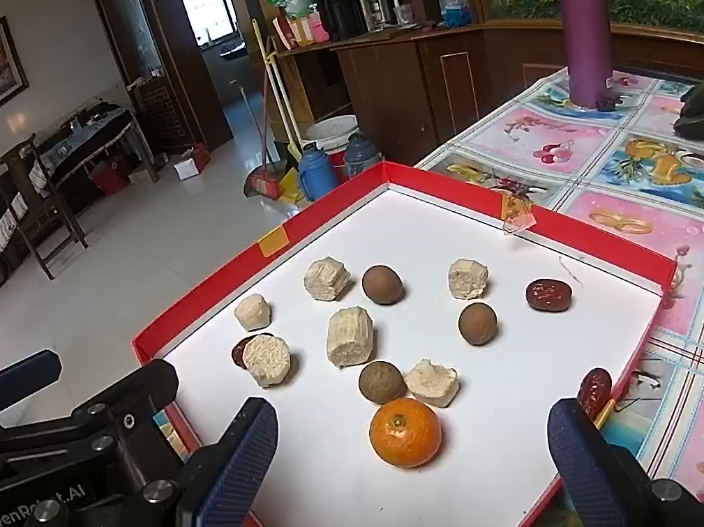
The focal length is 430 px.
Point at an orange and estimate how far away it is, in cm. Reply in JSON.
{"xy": [405, 432], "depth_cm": 17.9}
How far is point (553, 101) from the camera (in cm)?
51.3
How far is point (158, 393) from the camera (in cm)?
13.5
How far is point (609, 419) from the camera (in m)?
0.193
